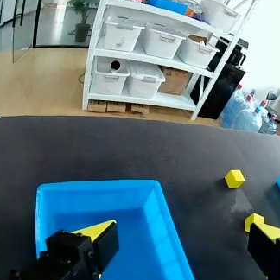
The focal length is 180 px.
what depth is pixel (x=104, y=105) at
Roughly 63.0 in from the viewpoint.
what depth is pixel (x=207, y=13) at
Roughly 47.8 in from the viewpoint.
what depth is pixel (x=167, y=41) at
Roughly 50.3 in from the viewpoint.
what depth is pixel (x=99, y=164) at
Roughly 13.3 in from the viewpoint.
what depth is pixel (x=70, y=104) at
Roughly 64.1 in from the viewpoint.
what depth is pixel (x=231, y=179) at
Roughly 14.0 in from the viewpoint.
